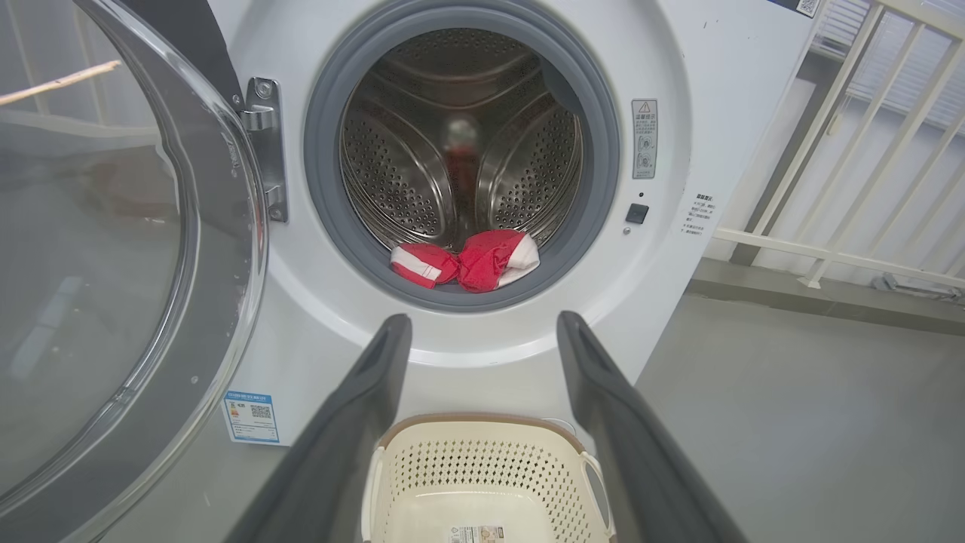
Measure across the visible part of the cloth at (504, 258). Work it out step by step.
True size ≈ 10.7 cm
Edge pixels: (460, 265), (537, 254)
Size in the image = √((537 − 460)² + (265 − 254)²) = 78 px
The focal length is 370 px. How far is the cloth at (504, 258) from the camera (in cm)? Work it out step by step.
Depth = focal length × true size ÷ size in the image = 370 × 10.7 ÷ 78 = 50.8 cm
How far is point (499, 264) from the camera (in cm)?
49.3
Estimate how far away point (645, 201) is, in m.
0.429
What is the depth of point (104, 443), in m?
0.229
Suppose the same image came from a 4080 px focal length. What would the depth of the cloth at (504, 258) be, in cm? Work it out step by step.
Depth = focal length × true size ÷ size in the image = 4080 × 10.7 ÷ 78 = 559.7 cm
